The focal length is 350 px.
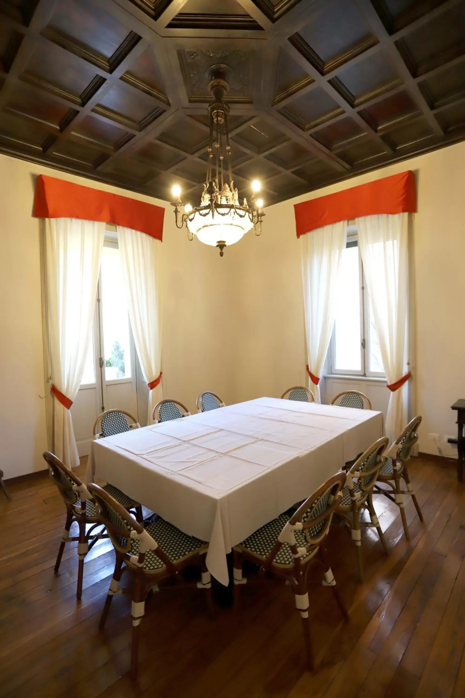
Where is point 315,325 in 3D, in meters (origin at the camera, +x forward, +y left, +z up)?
(4.67, -1.12, 0.31)

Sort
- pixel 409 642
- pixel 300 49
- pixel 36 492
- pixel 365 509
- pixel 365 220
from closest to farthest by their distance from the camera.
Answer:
pixel 409 642, pixel 300 49, pixel 365 509, pixel 36 492, pixel 365 220

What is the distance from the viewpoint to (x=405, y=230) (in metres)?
3.88

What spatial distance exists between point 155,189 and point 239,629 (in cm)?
473

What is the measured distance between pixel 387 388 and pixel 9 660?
13.3 feet

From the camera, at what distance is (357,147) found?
388cm

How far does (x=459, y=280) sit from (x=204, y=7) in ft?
10.7

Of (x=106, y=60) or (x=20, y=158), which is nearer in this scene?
(x=106, y=60)

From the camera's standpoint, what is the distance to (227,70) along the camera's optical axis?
2584 millimetres

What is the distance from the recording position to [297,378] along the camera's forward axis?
501 cm

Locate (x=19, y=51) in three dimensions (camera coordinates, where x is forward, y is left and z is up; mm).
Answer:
(2326, 1422, 1991)

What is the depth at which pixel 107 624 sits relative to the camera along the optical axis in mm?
1817

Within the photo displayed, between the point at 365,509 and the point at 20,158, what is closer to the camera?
the point at 365,509

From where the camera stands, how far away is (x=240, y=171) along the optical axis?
14.0ft

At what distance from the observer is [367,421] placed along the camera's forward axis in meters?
2.81

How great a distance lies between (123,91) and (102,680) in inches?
148

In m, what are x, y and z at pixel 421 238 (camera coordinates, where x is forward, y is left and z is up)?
(3.86, -2.10, 1.23)

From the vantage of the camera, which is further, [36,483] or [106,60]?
[36,483]

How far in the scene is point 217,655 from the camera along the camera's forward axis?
63.2 inches

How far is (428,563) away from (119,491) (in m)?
2.05

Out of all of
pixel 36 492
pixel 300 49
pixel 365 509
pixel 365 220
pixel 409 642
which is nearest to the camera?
pixel 409 642

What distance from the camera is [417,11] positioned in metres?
2.17

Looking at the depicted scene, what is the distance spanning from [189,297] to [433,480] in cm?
377
